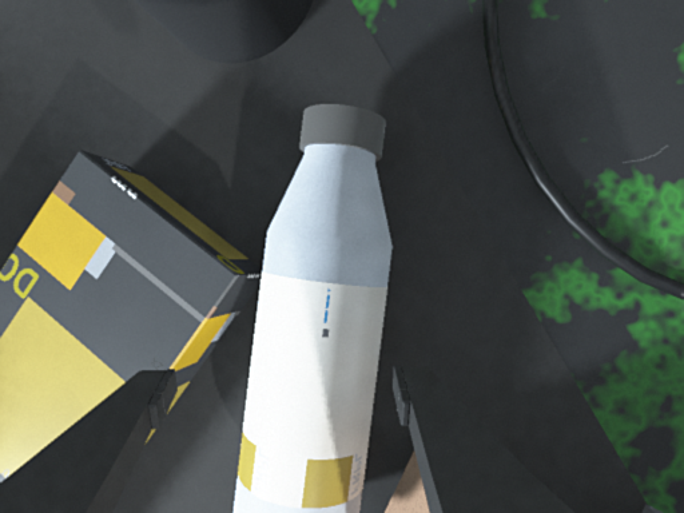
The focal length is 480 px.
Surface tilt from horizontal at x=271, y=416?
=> 20 degrees
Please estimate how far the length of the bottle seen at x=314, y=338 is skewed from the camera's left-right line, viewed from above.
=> 83 degrees
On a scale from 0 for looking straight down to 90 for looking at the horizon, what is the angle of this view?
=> 10 degrees
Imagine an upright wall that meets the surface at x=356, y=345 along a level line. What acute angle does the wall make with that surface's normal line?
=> 46 degrees
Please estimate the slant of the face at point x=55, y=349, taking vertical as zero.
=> 90 degrees
